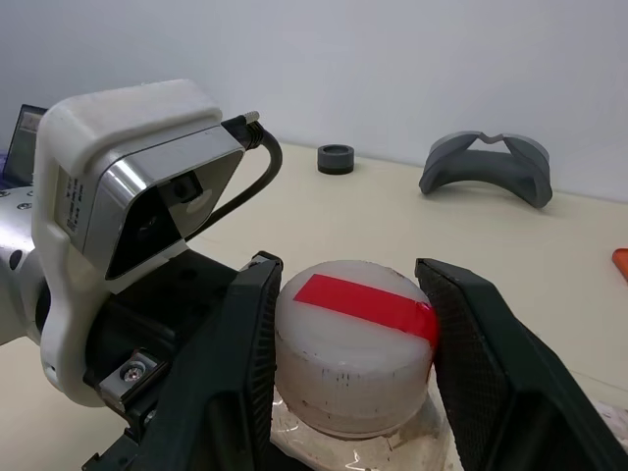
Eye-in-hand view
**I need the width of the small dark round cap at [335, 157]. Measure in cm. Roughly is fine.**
Just about 6 centimetres.

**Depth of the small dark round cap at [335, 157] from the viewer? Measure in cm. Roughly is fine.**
Roughly 63 centimetres.

